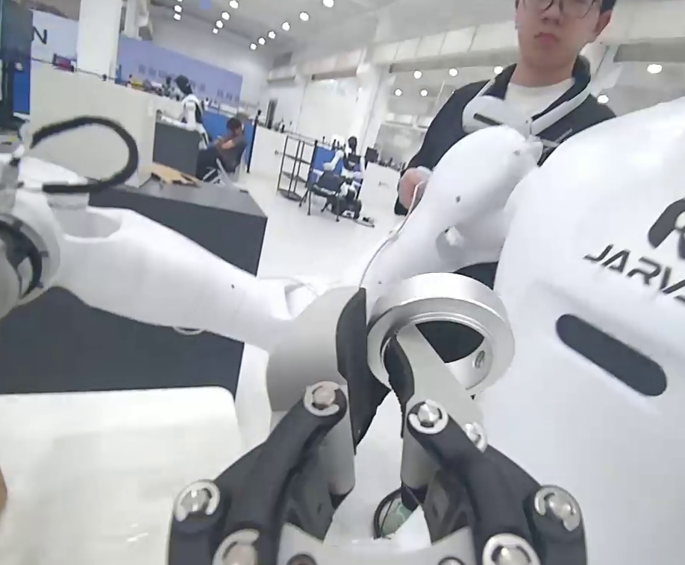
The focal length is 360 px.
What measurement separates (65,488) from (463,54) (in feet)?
22.93

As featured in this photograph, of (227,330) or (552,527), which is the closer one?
(552,527)

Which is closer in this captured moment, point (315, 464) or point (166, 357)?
point (315, 464)

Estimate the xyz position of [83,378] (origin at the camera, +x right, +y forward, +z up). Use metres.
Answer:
(-0.798, 1.111, -0.293)

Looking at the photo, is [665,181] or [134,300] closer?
[665,181]

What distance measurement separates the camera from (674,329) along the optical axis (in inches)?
5.96

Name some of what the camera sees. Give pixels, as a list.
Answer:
- ring (443, 332)

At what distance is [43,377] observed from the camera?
1.07 meters

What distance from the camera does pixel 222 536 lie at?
59 mm

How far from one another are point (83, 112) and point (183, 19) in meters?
7.25

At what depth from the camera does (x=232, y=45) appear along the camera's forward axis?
22.230 ft

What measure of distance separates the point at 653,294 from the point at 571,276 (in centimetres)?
4.7

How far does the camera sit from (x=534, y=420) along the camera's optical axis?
0.23 m

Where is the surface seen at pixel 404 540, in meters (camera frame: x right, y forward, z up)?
(0.067, 0.355, -0.283)

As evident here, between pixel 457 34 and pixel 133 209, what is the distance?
6.64m

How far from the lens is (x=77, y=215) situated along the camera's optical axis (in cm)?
31.0

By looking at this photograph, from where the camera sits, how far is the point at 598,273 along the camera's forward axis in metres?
0.19

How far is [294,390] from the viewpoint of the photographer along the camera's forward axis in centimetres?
8.9
